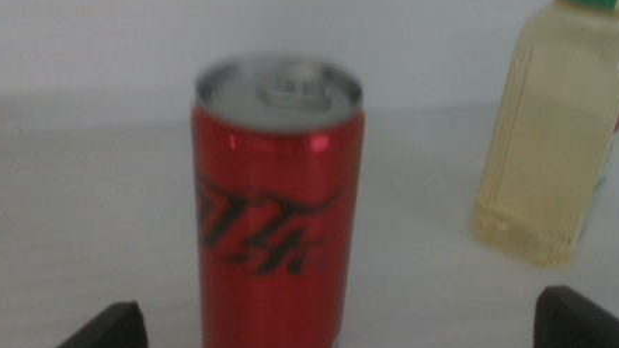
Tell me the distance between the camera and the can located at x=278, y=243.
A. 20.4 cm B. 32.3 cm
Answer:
A. 20.4 cm
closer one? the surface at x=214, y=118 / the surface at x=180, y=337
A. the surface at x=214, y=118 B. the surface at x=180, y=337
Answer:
A. the surface at x=214, y=118
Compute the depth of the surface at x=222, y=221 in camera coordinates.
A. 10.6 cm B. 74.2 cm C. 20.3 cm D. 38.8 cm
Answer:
C. 20.3 cm
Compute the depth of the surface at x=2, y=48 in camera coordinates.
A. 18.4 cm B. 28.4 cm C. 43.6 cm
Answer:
C. 43.6 cm
